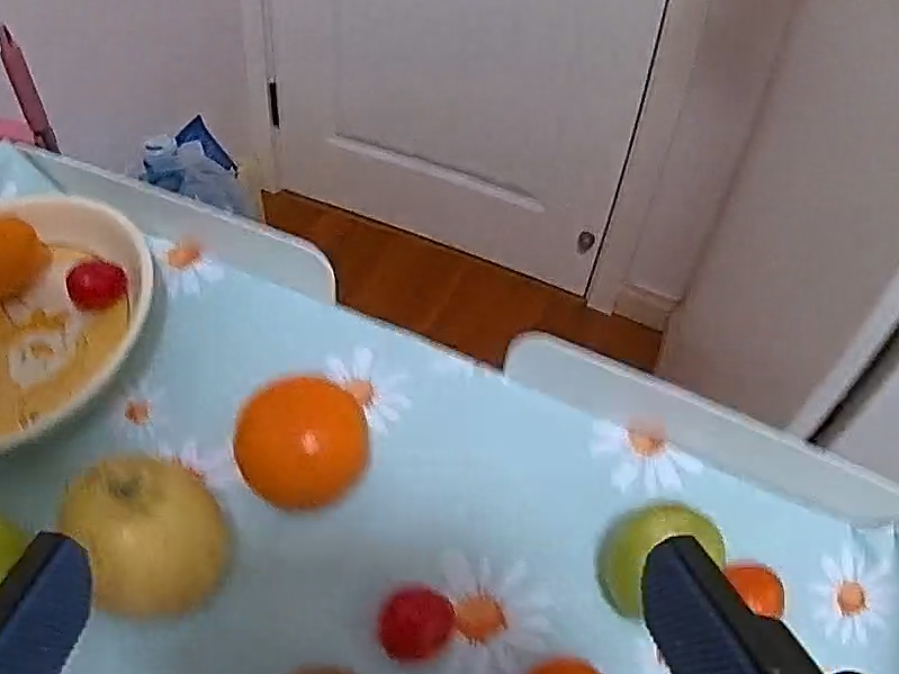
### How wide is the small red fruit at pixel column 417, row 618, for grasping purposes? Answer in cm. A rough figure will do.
3 cm

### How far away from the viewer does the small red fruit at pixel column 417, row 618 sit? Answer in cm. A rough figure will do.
26 cm

